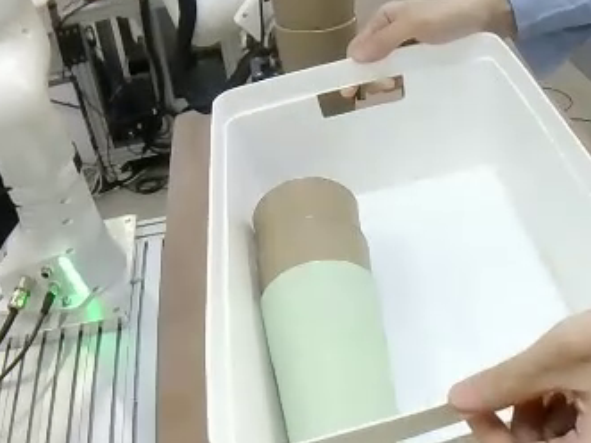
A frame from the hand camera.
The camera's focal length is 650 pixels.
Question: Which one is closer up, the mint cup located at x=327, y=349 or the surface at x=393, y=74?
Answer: The mint cup located at x=327, y=349.

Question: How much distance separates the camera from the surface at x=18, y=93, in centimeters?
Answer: Approx. 70.0cm.

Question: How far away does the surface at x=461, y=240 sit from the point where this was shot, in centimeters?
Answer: Approx. 50.7cm.

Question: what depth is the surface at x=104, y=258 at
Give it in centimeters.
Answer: Approx. 93.1cm.

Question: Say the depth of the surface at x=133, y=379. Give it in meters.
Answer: Approx. 0.809m.

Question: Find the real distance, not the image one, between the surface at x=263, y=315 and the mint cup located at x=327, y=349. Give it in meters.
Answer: Approx. 0.066m.

